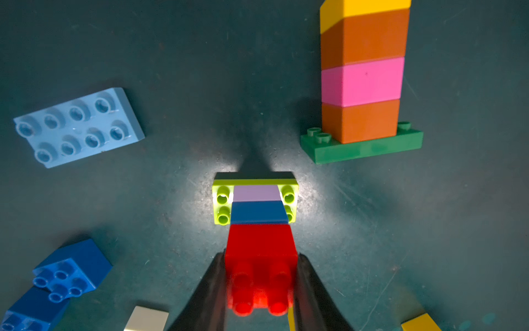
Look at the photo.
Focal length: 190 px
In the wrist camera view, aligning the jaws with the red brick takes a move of 0.0 centimeters left and 2.3 centimeters up.
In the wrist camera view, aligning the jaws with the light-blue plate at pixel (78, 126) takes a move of 11.1 centimeters left and 5.5 centimeters up.
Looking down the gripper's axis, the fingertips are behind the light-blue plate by 4.7 centimeters.
